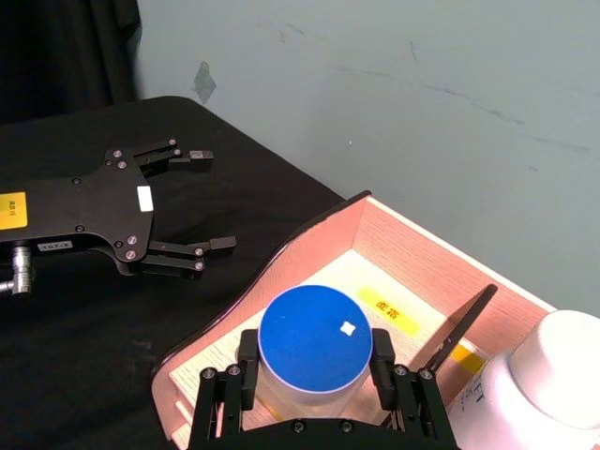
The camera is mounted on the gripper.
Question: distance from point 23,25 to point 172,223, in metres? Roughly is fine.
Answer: 0.62

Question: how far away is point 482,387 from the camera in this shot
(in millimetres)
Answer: 156

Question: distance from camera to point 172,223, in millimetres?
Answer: 437

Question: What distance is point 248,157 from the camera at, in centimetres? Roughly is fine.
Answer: 58

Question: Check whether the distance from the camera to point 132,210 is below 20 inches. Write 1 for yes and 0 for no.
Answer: 1

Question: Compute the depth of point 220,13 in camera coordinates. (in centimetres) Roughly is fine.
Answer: 57

